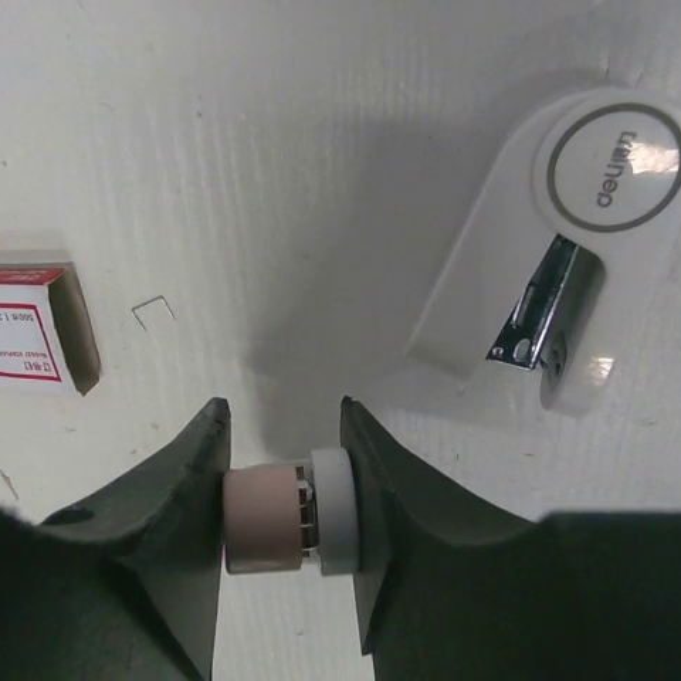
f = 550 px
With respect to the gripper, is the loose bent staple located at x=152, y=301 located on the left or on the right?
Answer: left
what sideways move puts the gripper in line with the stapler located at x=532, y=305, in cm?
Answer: right by 5.0 centimetres
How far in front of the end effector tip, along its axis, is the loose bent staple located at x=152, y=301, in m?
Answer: about 0.033 metres
